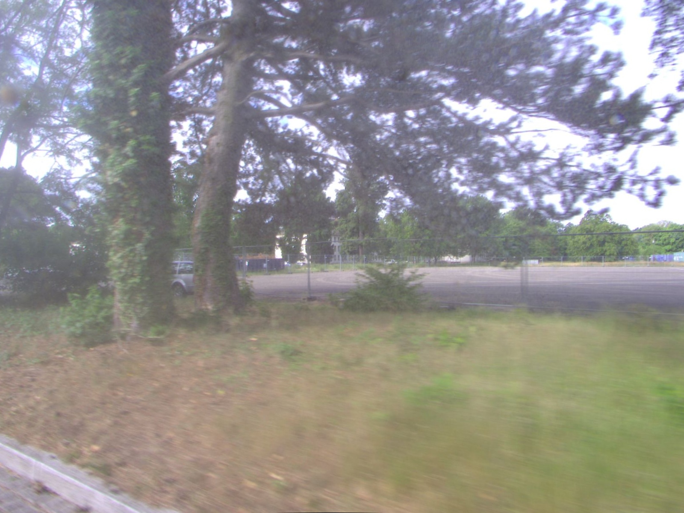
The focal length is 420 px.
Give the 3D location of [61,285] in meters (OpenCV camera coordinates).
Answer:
(-8.68, 0.87, 12.63)

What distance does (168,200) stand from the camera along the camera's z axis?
635 cm

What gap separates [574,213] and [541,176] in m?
1.74

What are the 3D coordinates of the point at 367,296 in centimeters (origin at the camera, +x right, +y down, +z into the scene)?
(68, 106, 1140)

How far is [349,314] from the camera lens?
30.5 ft

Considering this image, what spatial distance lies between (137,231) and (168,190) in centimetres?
89

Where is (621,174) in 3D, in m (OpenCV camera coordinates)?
(5.10, -1.44, 7.91)

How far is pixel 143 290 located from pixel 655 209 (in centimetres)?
898

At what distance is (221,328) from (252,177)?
1224 cm

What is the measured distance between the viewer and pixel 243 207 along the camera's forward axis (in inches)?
608

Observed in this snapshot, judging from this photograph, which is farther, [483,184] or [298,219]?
[298,219]

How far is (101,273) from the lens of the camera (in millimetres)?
12402

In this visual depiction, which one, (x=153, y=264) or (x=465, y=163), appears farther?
(x=465, y=163)

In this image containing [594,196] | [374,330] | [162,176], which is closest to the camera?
[162,176]

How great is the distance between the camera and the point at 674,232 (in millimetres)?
9571

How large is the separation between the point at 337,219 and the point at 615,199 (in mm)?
9430

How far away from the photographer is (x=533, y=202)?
29.3 ft

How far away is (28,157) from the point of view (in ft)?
45.0

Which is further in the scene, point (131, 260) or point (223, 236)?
point (223, 236)

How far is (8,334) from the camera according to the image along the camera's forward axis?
6.83 metres

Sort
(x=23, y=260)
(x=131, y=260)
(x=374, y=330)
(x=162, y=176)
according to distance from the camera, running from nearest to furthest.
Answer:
(x=131, y=260) → (x=162, y=176) → (x=374, y=330) → (x=23, y=260)

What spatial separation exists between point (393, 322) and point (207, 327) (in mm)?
3145

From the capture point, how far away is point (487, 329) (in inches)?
256
